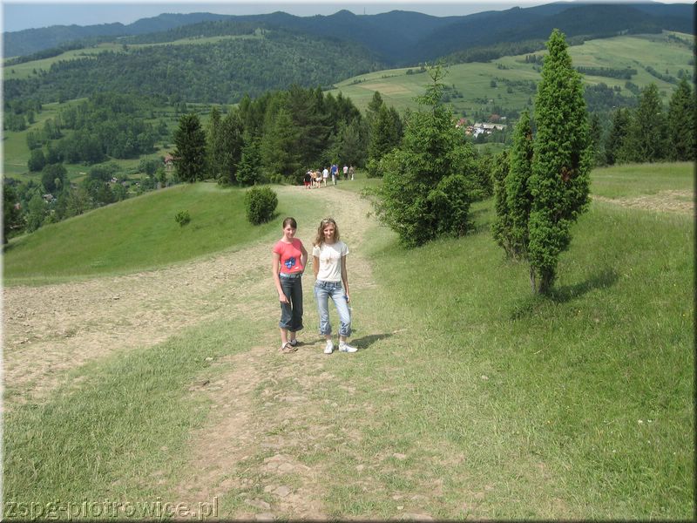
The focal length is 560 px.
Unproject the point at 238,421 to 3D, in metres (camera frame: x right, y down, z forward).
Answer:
(-1.52, 2.20, 7.67)

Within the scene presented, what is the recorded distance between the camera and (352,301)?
15109 mm

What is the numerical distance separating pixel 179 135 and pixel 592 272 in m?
55.6

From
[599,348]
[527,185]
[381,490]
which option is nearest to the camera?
[381,490]

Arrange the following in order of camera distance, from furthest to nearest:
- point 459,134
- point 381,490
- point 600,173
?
point 600,173 → point 459,134 → point 381,490

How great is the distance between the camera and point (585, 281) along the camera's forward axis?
11133 mm

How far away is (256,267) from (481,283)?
38.4 feet

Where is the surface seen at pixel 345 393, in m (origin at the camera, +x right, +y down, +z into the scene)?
(-0.05, 1.95, 8.23)

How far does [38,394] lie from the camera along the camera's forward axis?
30.2ft

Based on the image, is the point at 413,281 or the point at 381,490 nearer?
the point at 381,490

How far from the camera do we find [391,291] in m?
15.5

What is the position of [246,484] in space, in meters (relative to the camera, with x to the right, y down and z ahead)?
(-1.07, 2.34, 5.85)

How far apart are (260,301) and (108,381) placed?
734 cm

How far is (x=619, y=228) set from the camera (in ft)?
47.2

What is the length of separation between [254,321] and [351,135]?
53.5 metres

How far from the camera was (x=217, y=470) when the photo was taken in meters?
6.25

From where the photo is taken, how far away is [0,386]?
9.38m

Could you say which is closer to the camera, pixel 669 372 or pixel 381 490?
pixel 381 490

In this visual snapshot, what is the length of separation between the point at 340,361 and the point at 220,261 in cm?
1582

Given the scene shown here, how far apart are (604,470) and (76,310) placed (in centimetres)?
1481

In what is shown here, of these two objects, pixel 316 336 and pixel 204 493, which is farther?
pixel 316 336

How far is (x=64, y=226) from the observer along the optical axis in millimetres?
51188

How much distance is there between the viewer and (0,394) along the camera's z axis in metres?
9.01
